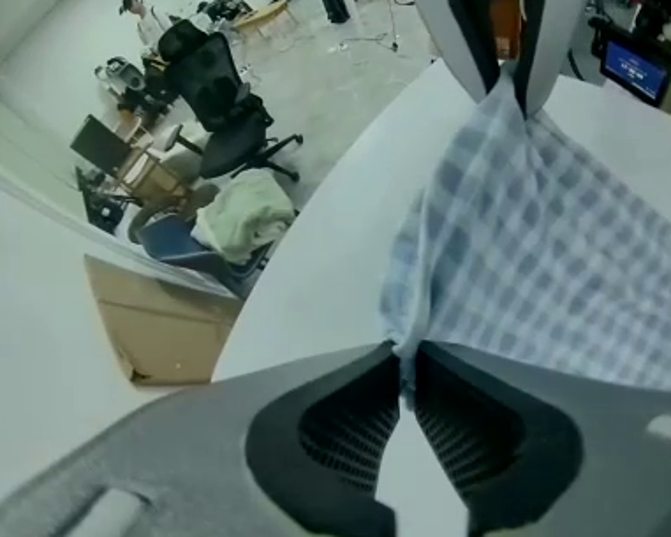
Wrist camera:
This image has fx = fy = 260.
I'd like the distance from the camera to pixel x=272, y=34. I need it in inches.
126.2 inches
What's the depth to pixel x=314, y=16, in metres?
2.913 metres
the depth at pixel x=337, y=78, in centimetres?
203.8 centimetres
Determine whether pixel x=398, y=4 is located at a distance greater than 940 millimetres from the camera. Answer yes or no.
yes
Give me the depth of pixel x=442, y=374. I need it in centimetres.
9.0 centimetres
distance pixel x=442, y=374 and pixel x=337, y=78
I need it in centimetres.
260.2 centimetres
